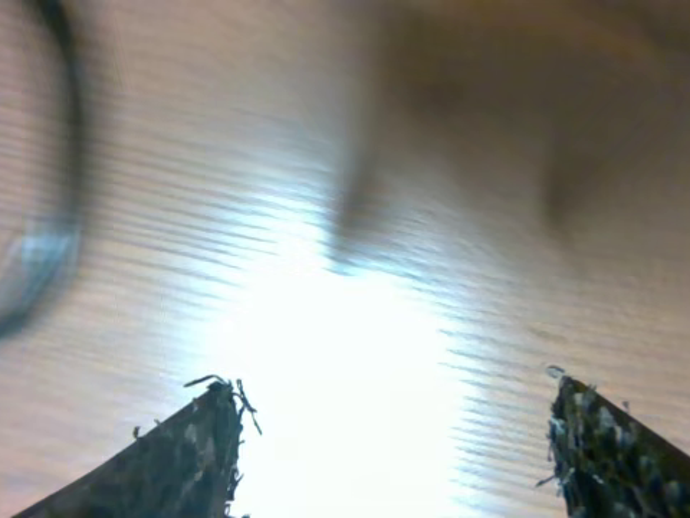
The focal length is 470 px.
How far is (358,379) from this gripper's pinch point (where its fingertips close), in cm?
5.5

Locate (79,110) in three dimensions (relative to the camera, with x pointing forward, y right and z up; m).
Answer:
(0.138, -0.075, 0.042)

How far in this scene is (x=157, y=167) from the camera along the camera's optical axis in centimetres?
13.9

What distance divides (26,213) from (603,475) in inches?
6.57

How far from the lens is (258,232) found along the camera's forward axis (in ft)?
0.459

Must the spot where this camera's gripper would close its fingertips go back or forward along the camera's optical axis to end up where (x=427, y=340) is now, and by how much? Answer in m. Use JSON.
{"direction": "forward", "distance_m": 0.046}

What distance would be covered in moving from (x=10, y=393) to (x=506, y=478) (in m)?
0.176

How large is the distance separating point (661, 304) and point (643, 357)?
1.7 cm

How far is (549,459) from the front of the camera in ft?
0.480

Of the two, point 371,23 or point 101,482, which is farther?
point 371,23

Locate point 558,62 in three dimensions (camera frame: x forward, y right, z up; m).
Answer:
(0.111, 0.053, 0.049)

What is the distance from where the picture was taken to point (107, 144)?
0.140 m

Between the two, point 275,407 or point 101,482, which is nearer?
point 101,482

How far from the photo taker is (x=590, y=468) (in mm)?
70

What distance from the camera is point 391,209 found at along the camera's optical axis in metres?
0.130

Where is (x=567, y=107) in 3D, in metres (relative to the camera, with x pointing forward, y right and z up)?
(0.114, 0.057, 0.039)

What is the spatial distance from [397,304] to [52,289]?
112 mm

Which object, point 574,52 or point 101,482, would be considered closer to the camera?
point 101,482

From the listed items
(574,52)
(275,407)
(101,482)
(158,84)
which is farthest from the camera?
(275,407)

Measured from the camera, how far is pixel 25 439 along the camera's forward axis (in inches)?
7.16

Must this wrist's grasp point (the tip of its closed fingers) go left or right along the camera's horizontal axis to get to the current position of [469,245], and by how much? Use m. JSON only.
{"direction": "right", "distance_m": 0.027}

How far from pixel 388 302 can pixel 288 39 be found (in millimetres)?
77

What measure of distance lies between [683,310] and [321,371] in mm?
109

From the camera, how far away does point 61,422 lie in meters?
0.176

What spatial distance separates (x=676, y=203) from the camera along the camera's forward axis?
0.116 metres

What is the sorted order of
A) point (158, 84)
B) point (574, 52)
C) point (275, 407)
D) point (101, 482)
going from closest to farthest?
point (101, 482) < point (574, 52) < point (158, 84) < point (275, 407)

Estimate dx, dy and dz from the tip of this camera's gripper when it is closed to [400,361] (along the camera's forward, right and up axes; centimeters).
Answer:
(5.0, 0.9, 0.2)
